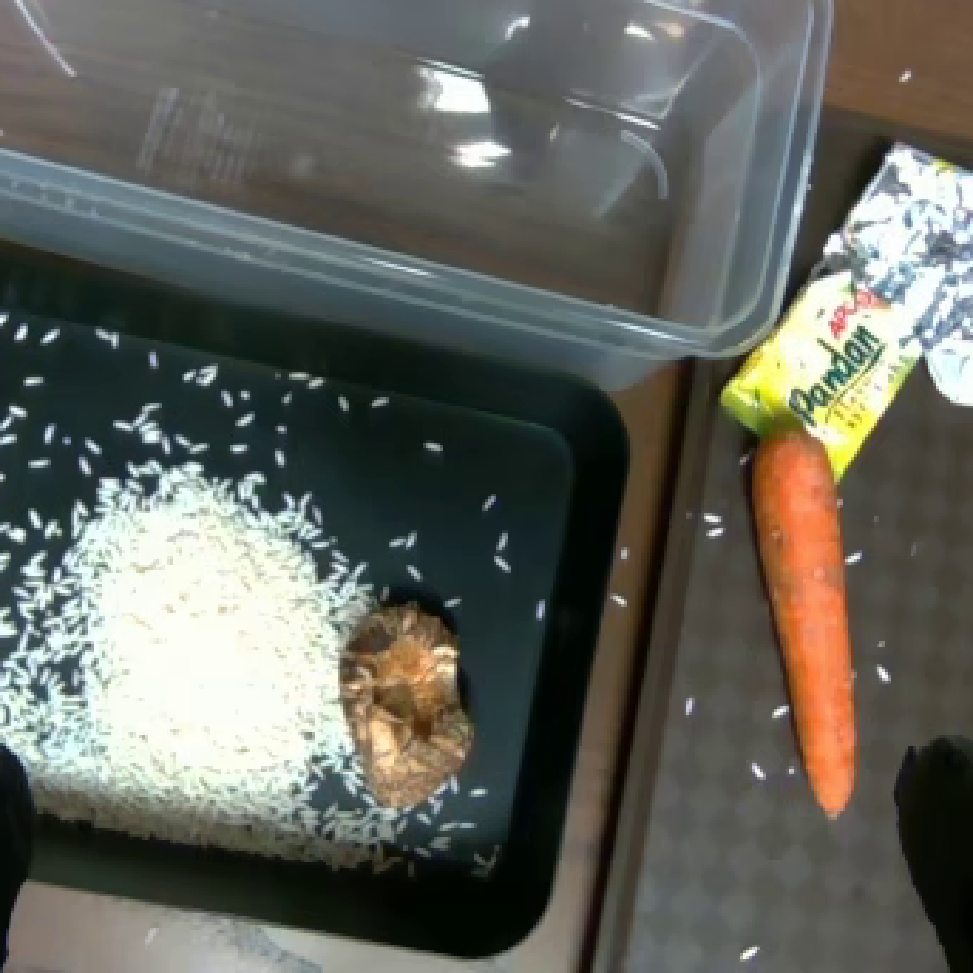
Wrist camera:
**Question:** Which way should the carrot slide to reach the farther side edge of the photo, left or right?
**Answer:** Left.

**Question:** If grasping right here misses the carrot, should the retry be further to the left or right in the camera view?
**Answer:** Right.

